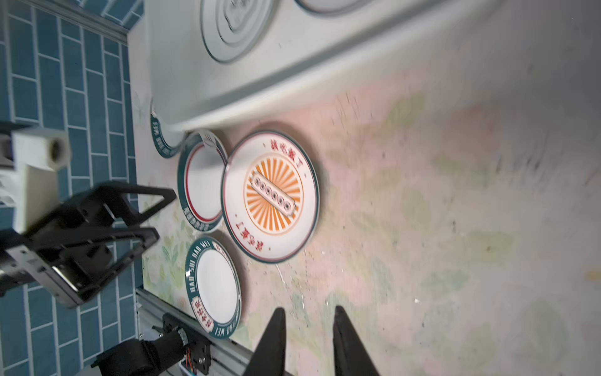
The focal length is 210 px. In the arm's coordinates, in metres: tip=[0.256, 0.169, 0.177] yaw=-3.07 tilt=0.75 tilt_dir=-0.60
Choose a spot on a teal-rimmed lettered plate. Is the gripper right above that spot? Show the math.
Teal-rimmed lettered plate: at (211, 276)
Spot straight below the gripper: (393, 241)
Error right in the picture ~ -0.343 m
Error up in the picture ~ -0.112 m
Picture right, in the arm's axes = (cos(yaw), sin(yaw)) = (cos(-3.07), sin(-3.07)) = (-0.997, -0.072)
Picture up, in the arm's axes = (-sin(yaw), cos(yaw)) = (0.072, -0.997)
Move = error right * picture right + error up * picture up = -0.343 * (-0.997, -0.072) + (-0.112) * (0.072, -0.997) = (0.334, 0.136) m
New position = tip + move = (0.256, 0.169) + (0.334, 0.136) = (0.590, 0.305) m
Length of the move = sqrt(0.334**2 + 0.136**2) = 0.361 m
Lined up (within 0.02 m)? 0.361 >= 0.02, so no
